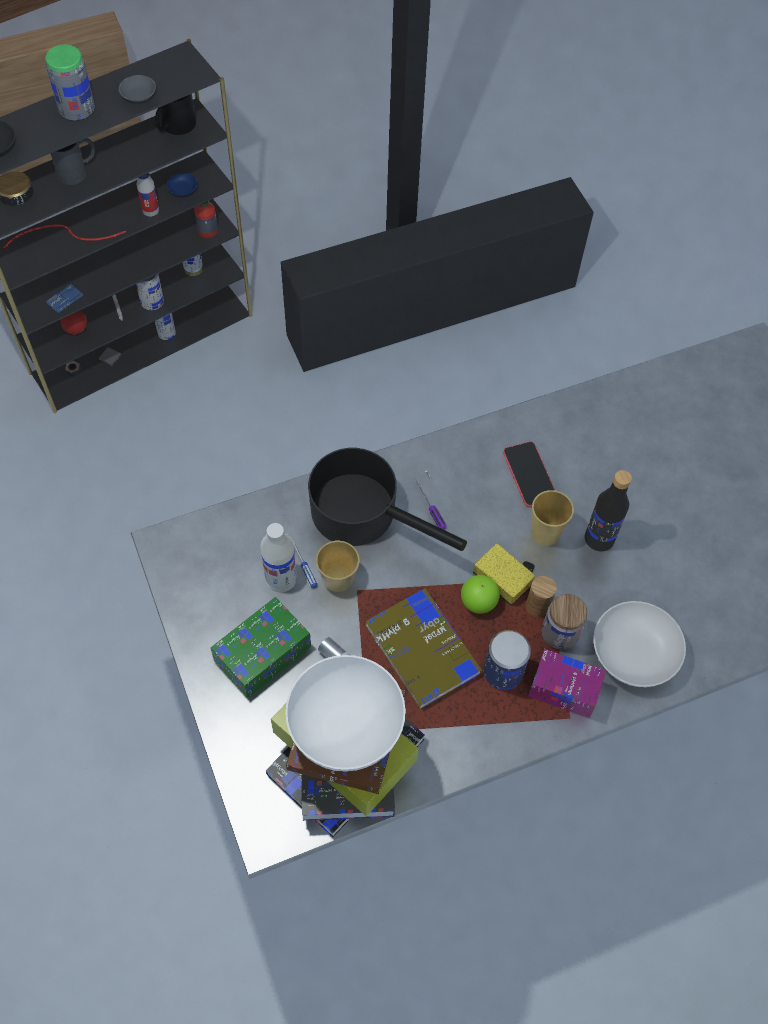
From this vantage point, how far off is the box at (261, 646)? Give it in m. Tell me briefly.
Around 2.11 metres.
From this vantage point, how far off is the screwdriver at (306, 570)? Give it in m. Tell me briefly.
Around 2.24 metres.
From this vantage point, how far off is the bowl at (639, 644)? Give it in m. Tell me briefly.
Around 2.19 metres.
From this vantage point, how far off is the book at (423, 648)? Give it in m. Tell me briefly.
Around 2.16 metres.
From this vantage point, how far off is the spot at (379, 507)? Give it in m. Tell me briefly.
Around 2.32 metres.
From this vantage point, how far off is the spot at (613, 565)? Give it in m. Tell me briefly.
Around 2.28 metres.
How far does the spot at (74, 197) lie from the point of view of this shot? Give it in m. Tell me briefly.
Maybe 2.81 metres.
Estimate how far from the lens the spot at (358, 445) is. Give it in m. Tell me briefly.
About 3.32 metres.
